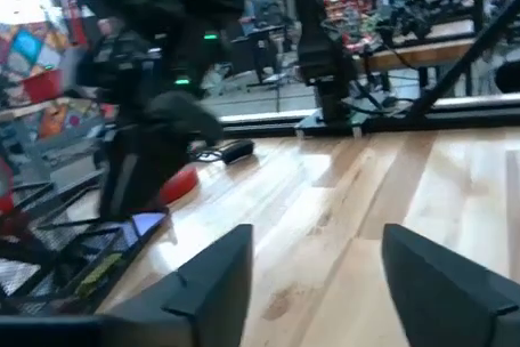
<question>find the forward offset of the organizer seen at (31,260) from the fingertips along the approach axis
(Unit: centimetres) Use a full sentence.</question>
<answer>Only counting the approach direction, the organizer seen at (31,260) is forward of the fingertip plane by 19.4 centimetres.</answer>
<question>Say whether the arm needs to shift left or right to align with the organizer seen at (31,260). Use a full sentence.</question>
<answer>Horizontally, the organizer seen at (31,260) is offset from the gripper to the left.</answer>
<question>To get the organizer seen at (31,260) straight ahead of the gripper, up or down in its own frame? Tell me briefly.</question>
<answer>Shift down.</answer>
